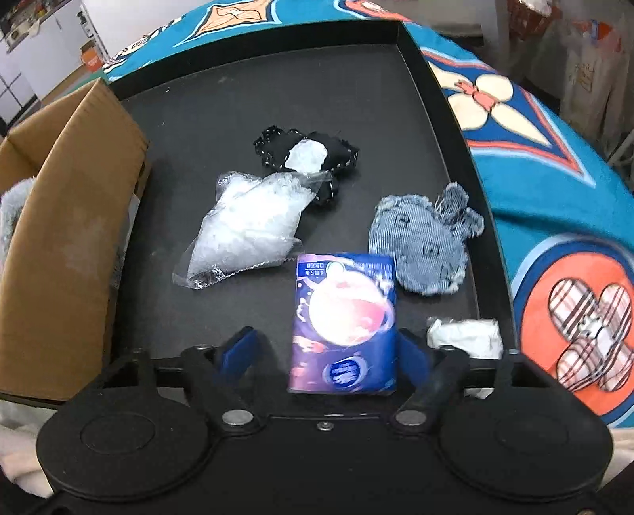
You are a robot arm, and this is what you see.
How far away from the viewer does the point at (440, 189) sit (cm)? Leave out the unit.
=> 18.0
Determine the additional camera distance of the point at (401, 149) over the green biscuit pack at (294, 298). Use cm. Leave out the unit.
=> Not found
Distance of the point at (289, 408) from camera < 20cm?
=> Yes
Find the blue tissue pack and give the pixel.
=> (344, 324)
